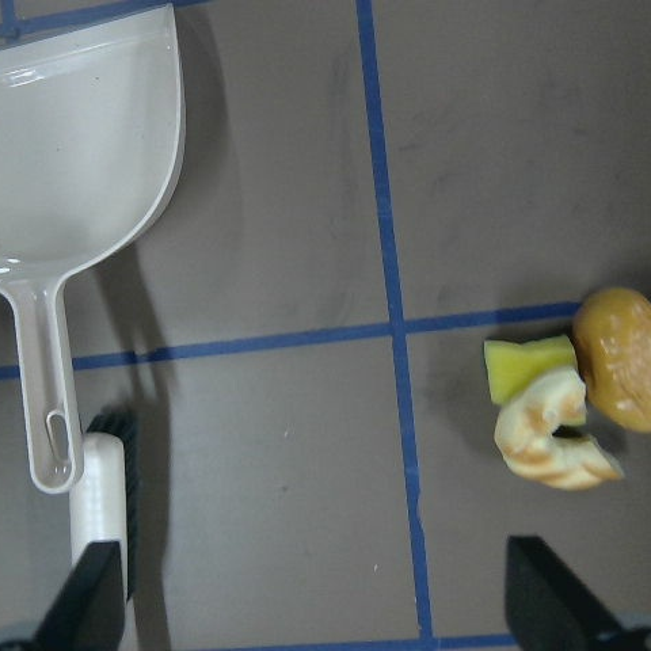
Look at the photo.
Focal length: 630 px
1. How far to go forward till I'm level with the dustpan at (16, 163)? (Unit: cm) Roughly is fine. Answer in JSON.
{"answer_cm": 30}
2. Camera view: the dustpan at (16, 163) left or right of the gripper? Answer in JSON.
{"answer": "left"}
